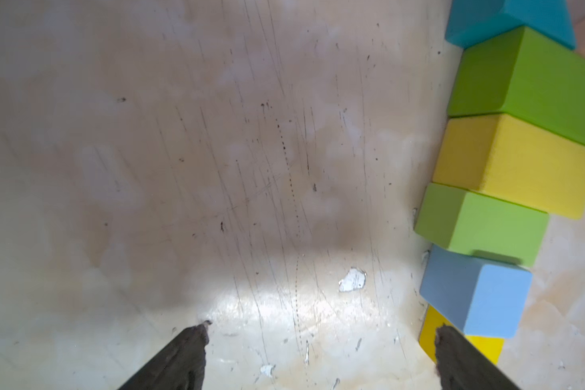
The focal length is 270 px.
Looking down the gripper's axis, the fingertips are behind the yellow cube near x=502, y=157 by 3.5 cm.
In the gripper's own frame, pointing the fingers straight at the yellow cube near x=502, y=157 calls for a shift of 7.2 cm to the right and 5.2 cm up.
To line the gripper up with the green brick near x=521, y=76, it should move 7.7 cm to the right and 7.9 cm up.
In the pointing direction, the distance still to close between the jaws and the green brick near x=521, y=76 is 4.4 cm.
